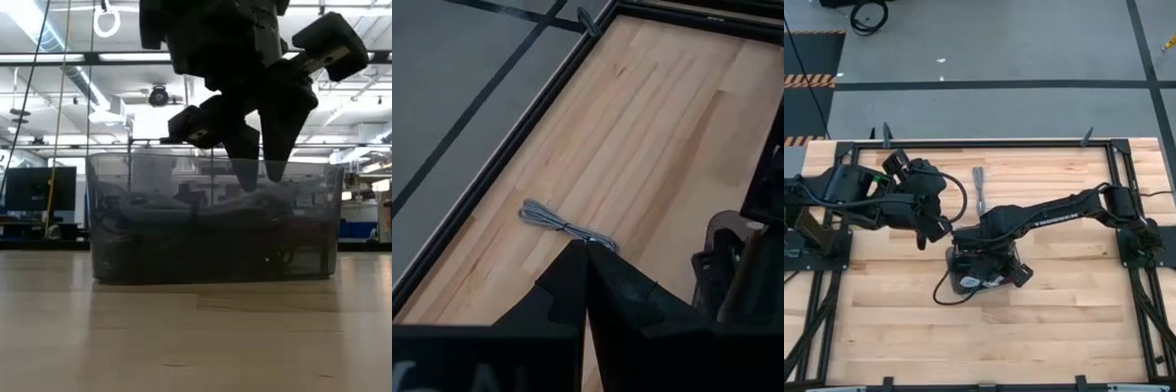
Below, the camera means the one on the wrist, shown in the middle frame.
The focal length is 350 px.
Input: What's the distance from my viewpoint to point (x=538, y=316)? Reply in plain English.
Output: That's 6.1 cm.
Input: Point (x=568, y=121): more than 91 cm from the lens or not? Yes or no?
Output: No.
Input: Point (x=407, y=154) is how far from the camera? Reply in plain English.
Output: It's 182.1 cm away.
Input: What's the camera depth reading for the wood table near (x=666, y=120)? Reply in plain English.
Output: The wood table near (x=666, y=120) sits about 57.6 cm away.
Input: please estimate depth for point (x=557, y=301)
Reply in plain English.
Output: Somewhere near 6.7 cm.
